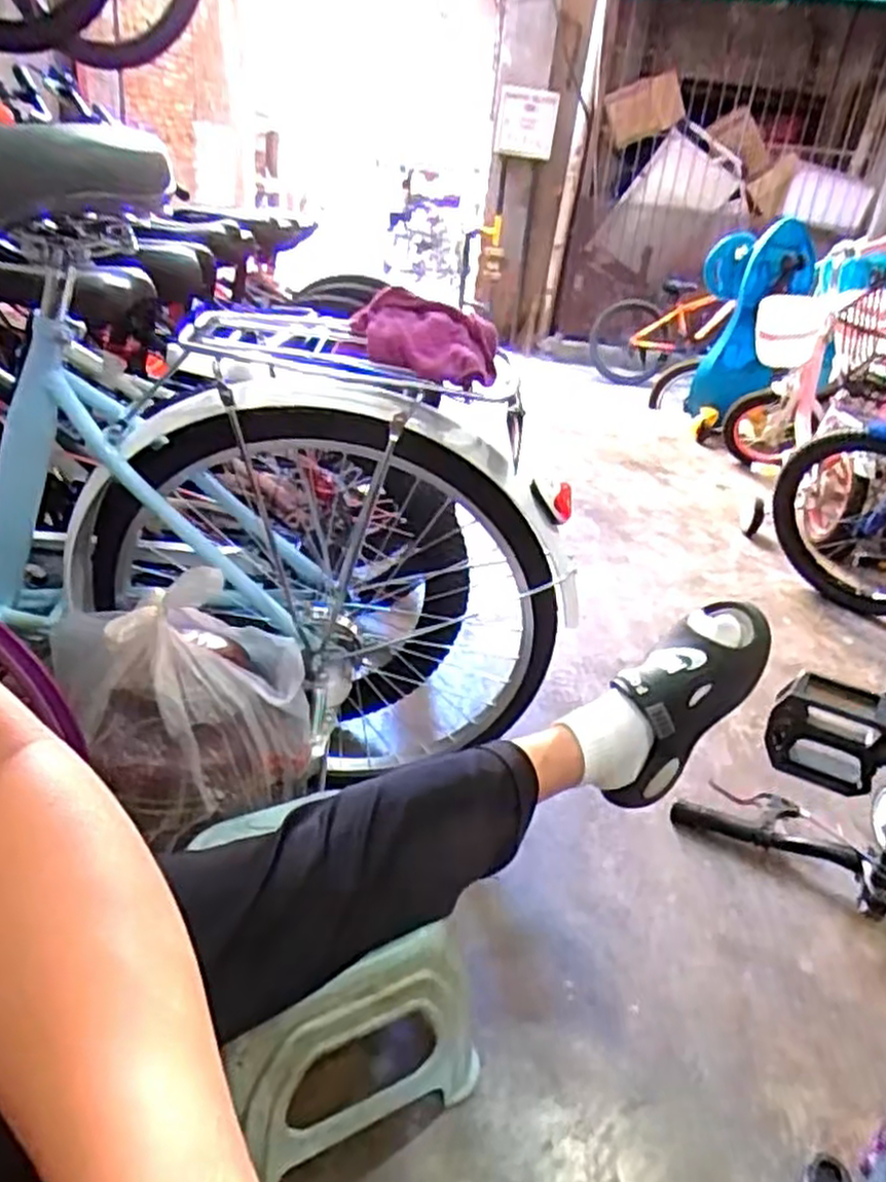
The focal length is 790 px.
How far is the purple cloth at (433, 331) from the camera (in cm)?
79.8
